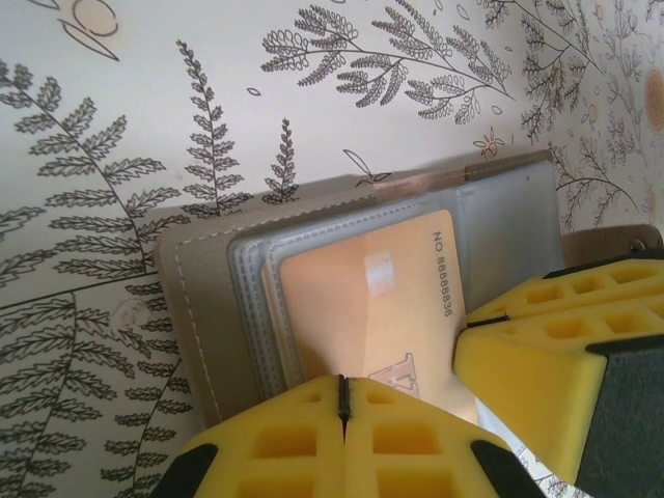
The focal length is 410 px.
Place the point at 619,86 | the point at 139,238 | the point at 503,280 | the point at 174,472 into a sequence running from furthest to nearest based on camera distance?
the point at 619,86, the point at 503,280, the point at 139,238, the point at 174,472

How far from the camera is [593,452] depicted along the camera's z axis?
92 millimetres

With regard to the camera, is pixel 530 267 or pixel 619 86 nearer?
pixel 530 267

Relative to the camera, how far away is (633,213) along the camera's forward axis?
0.236 meters

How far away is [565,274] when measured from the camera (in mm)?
130

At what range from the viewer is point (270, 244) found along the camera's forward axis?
0.087m

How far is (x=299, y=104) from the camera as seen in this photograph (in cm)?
10.3

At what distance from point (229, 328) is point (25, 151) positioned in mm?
49

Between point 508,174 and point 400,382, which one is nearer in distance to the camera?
point 400,382

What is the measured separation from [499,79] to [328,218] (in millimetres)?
106

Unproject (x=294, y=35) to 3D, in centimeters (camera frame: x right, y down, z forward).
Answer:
(-1.1, -5.5, 10.2)

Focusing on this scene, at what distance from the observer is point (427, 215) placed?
0.111m

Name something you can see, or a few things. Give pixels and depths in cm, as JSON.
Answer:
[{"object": "orange credit card", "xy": [363, 301], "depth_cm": 10.0}]

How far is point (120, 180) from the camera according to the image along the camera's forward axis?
8.0 centimetres

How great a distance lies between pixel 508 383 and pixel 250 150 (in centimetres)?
8.7

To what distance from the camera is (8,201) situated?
0.228ft

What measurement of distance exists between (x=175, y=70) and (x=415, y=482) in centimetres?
8.9

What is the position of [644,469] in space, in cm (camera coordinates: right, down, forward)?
(7.0, 4.9, 9.0)
